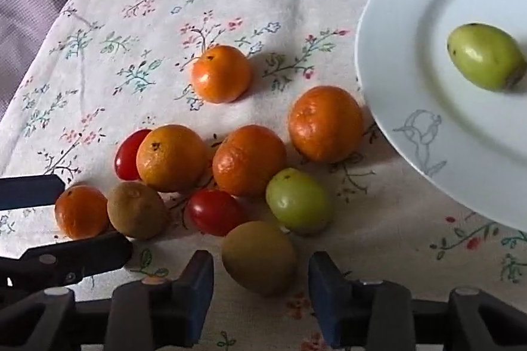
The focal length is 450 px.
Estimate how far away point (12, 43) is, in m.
0.55
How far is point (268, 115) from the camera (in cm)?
22.6
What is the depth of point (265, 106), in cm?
23.0
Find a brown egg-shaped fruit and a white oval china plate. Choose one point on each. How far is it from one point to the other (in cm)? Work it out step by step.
Brown egg-shaped fruit: at (259, 256), depth ≈ 16.0 cm
White oval china plate: at (460, 139), depth ≈ 16.5 cm
Difference across the image ≈ 9.2 cm
Depth difference = 16.5 - 16.0 = 0.5 cm
Straight-line distance = sqrt(difference across the image^2 + depth difference^2) = sqrt(9.2^2 + 0.5^2) = 9.2 cm
